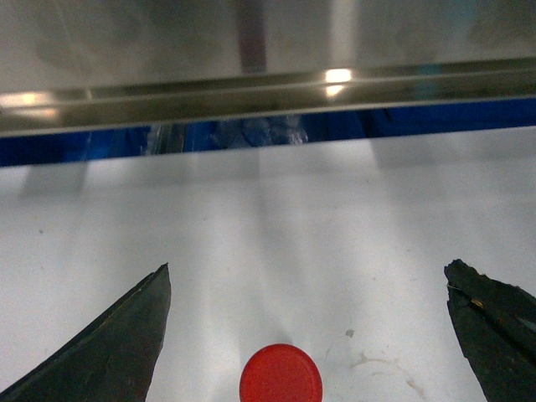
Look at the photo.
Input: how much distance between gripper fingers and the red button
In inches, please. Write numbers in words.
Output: Three inches
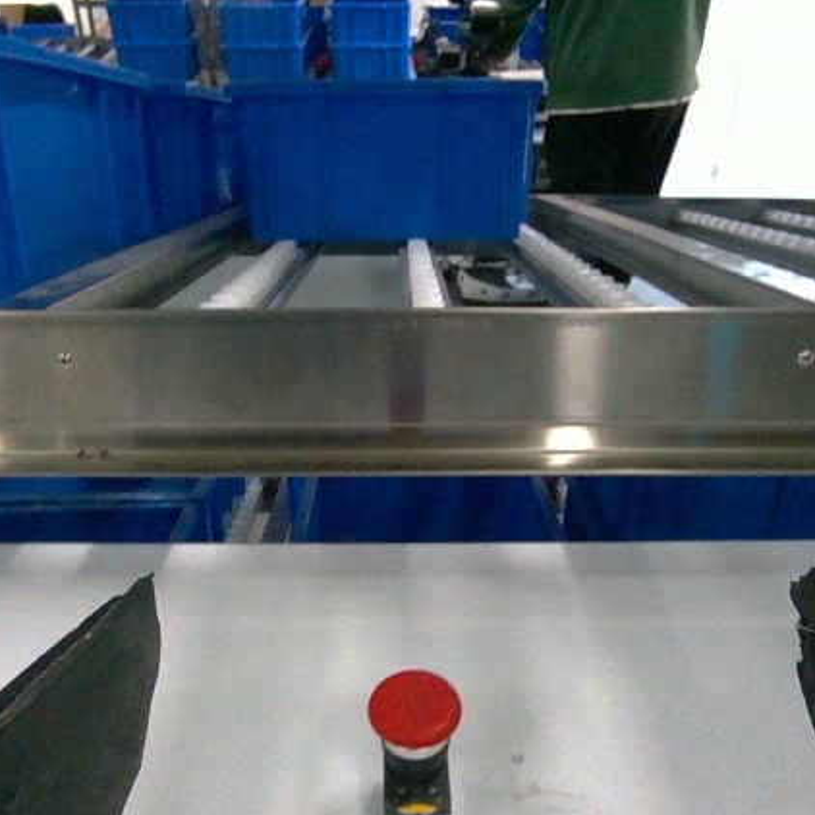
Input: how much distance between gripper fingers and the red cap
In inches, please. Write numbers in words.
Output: Nine inches
